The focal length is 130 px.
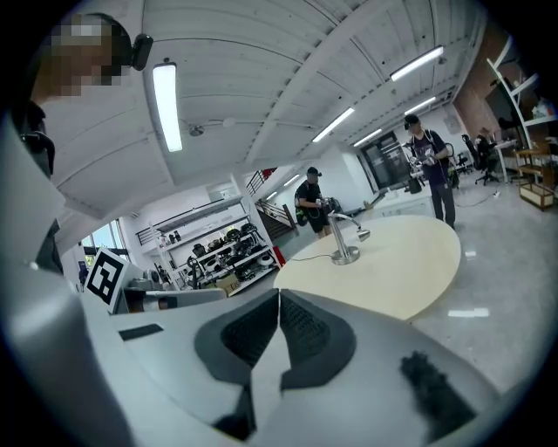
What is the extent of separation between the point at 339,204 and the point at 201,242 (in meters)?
5.98

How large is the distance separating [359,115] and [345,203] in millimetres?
3240

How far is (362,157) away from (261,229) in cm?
567.1

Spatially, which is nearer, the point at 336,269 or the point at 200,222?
the point at 336,269

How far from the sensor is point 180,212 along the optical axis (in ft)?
21.49

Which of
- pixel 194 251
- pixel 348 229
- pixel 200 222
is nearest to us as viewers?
pixel 348 229

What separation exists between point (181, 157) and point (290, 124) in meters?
2.46

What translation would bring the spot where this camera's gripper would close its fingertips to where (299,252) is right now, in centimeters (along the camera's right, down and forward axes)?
(15.9, 18.9, 97.7)

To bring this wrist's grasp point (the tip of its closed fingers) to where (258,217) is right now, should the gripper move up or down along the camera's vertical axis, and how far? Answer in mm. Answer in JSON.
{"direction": "up", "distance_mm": 207}

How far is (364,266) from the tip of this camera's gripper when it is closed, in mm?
563

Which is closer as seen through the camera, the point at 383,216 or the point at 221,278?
the point at 383,216

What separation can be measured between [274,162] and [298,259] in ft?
12.57

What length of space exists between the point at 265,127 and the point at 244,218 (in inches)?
83.13

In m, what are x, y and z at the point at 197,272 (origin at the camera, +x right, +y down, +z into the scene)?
(-1.657, 0.962, 2.245)

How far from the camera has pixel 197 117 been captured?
142.6 cm

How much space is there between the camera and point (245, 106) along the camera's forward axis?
1.65 meters

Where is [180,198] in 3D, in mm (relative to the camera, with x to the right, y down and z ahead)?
(-5965, -1498, 6524)

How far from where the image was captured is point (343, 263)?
0.60 metres

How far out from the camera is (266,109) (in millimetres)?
1908

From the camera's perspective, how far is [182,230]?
6106mm

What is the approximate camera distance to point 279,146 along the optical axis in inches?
135.92

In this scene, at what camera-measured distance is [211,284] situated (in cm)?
213.3

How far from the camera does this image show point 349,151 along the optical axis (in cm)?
474.1

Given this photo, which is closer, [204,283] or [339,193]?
[204,283]

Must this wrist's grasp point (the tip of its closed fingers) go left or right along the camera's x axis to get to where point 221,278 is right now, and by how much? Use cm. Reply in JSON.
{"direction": "left", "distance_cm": 116.8}

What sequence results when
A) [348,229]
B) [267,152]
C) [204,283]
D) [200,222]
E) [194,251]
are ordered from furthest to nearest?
[200,222], [194,251], [267,152], [204,283], [348,229]

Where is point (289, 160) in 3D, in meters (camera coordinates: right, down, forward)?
(0.266, -2.260, 4.365)
